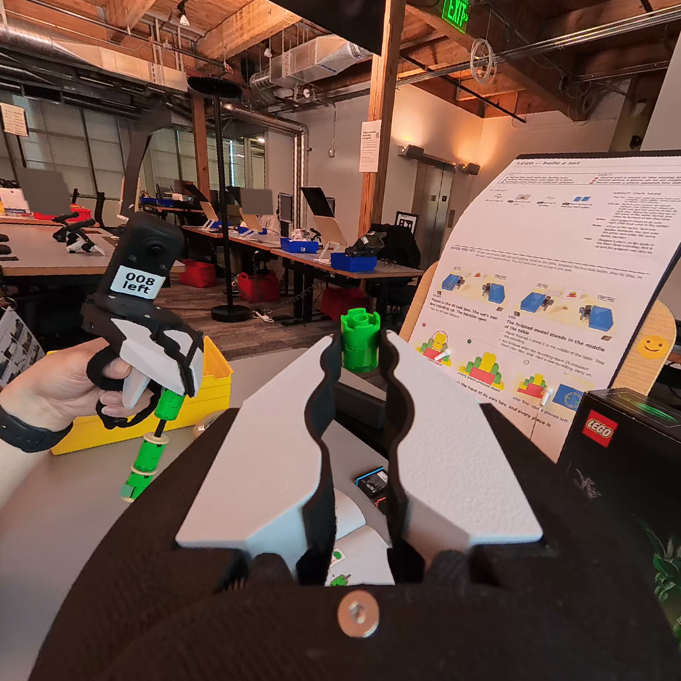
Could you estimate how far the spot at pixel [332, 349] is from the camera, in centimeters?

Estimated at 12 cm.

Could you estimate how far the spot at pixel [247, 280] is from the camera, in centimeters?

Estimated at 423 cm.

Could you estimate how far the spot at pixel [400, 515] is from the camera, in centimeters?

Estimated at 7 cm.

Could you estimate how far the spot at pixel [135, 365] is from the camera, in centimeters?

Estimated at 27 cm.

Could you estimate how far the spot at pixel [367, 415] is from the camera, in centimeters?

Estimated at 70 cm.

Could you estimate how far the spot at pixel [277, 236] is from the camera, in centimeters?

Estimated at 439 cm.

